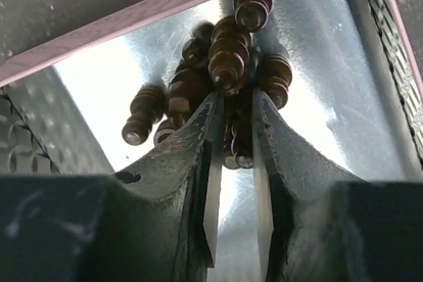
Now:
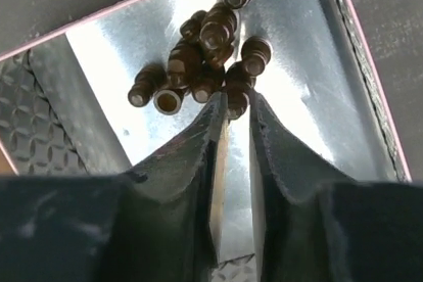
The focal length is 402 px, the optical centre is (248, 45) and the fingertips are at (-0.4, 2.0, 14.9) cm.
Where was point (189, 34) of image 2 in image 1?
[193, 58]
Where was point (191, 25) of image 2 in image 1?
[196, 47]
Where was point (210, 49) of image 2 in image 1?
[221, 81]
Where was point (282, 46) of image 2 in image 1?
[305, 65]
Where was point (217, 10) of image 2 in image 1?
[226, 28]
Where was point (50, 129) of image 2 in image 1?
[33, 162]
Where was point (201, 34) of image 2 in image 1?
[211, 66]
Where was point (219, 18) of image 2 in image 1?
[230, 44]
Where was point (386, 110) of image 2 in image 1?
out of view
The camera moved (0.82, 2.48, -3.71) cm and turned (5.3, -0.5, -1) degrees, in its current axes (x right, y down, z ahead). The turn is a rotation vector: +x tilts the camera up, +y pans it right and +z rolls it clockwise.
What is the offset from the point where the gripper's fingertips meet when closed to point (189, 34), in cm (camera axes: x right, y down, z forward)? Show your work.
Match in image 1: (193, 58)
Lens distortion: small
Without the rotation = (193, 58) rotated by (-5.3, 0.5, 1) degrees = (196, 94)
Parallax in y = 94 - 34 = 60 px
Pixels from centre = 94 - 45 = 49 px
Depth = (focal length × move down - pixels from centre × move ahead) / parallax = (402 × 2.48 - 49 × (-3.71)) / 60 = (996.96 - (-181.79)) / 60 = 1178.75 / 60 = 19.6 cm
Right of the camera = (x - centre x) × depth / focal length = (189 - 248) × 19.6 / 402 = -2.9 cm
Down from the camera = (y - centre y) × depth / focal length = (34 - 45) × 19.6 / 402 = -0.5 cm
From the fingertips = (right, down, depth) - fingertips = (-2.9, -0.5, 19.6) - (-0.4, 2.0, 14.9) = (-2.5, -2.5, 4.7) cm
Between the fingers? no
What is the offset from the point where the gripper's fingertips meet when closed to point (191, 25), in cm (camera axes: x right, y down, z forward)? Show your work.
Match in image 1: (196, 47)
Lens distortion: small
Without the rotation = (196, 47) rotated by (-5.3, 0.5, 1) degrees = (199, 83)
Parallax in y = 83 - 25 = 58 px
Pixels from centre = 83 - 45 = 38 px
Depth = (focal length × move down - pixels from centre × move ahead) / parallax = (402 × 2.48 - 38 × (-3.71)) / 58 = (996.96 - (-140.98)) / 58 = 1137.94 / 58 = 19.6 cm
Right of the camera = (x - centre x) × depth / focal length = (191 - 248) × 19.6 / 402 = -2.8 cm
Down from the camera = (y - centre y) × depth / focal length = (25 - 45) × 19.6 / 402 = -1.0 cm
From the fingertips = (right, down, depth) - fingertips = (-2.8, -1.0, 19.6) - (-0.4, 2.0, 14.9) = (-2.4, -3.0, 4.7) cm
Between the fingers? no
